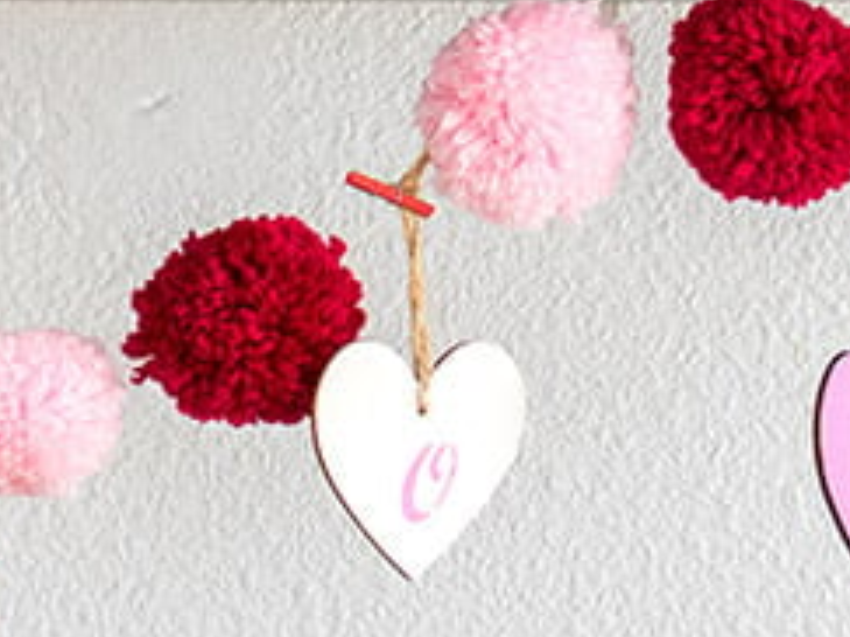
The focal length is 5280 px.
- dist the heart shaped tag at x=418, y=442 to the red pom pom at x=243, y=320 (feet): 0.2
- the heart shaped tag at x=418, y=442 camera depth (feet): 4.9
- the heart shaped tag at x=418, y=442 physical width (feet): 0.2
